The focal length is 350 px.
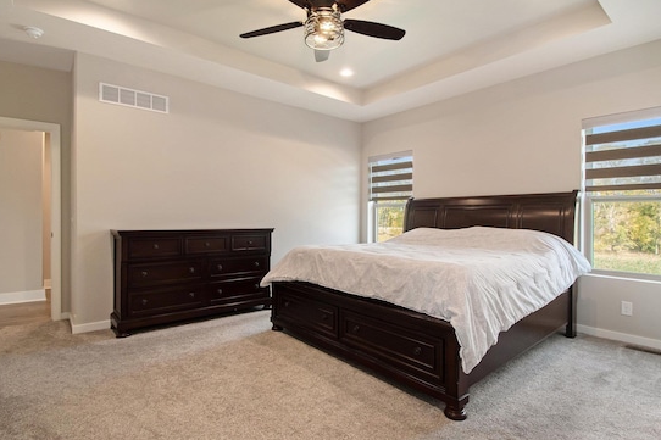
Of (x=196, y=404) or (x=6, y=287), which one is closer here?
(x=196, y=404)

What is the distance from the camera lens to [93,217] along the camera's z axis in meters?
3.53

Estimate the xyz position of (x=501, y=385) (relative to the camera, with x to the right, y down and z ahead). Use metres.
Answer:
(1.19, 1.15, 2.46)

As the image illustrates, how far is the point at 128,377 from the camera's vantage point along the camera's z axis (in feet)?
8.29

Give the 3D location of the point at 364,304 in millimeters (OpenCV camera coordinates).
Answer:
(251, 628, 2641)

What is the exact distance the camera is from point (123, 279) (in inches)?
133

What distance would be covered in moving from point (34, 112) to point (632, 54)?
20.1 feet

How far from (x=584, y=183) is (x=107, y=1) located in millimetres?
4808

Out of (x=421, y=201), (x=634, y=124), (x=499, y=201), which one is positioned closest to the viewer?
(x=634, y=124)

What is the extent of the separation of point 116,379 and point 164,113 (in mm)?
2773

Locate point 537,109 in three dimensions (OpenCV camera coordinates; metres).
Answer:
(2.30, -1.24, 3.91)

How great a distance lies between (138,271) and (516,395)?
338 cm

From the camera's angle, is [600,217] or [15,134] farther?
[15,134]

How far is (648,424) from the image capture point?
2.01 meters

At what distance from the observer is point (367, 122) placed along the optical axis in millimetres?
5898

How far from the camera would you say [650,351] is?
10.1 ft

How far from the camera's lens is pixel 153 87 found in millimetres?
3865

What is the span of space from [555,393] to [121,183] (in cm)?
421

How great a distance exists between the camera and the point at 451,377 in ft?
6.81

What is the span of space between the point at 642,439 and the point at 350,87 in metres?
4.51

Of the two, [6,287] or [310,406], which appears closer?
[310,406]

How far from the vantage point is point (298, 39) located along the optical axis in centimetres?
361

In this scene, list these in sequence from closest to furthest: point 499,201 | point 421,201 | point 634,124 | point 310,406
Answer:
point 310,406 < point 634,124 < point 499,201 < point 421,201
